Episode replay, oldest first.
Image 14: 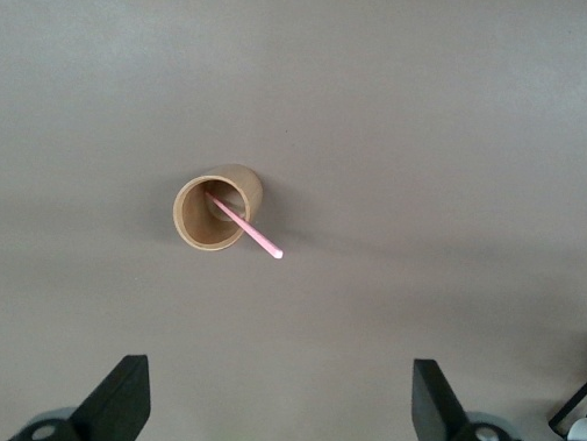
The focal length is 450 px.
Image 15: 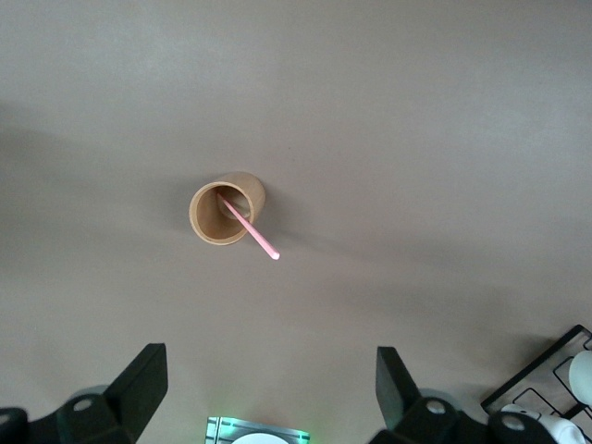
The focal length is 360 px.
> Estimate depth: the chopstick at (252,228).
423 mm.
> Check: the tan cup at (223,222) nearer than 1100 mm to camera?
Yes.
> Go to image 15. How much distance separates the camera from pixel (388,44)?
504 mm.
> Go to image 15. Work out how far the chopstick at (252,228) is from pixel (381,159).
242 mm.
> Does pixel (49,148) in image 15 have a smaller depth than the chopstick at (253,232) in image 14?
No.
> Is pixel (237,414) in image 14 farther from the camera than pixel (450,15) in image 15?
Yes.
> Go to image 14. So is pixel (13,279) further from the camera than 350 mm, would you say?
Yes.
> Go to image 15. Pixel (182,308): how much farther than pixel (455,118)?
89 mm.
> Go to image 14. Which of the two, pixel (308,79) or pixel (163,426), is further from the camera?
Pixel (163,426).
